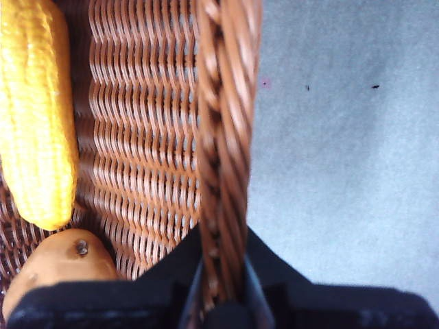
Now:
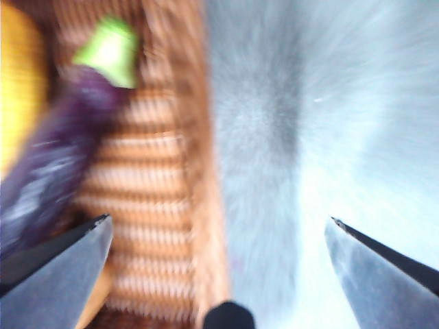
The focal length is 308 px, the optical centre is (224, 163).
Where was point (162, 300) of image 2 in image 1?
on the gripper
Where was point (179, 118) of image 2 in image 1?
out of view
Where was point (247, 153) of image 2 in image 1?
out of view
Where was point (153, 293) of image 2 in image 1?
on the gripper
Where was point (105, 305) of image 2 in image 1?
on the gripper
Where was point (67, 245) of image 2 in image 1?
on the gripper
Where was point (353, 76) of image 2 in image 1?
out of view
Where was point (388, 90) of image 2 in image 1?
out of view
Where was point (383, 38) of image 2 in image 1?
out of view
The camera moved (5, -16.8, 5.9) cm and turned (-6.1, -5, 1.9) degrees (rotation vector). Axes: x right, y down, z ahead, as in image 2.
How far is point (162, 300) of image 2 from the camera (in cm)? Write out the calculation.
Match in image 1: it moves with the camera, so can't triangulate
Depth by eye ≈ 5.6 cm
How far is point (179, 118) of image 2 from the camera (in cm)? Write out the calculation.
Match in image 1: out of view, so can't triangulate
Depth by eye ≈ 17.3 cm
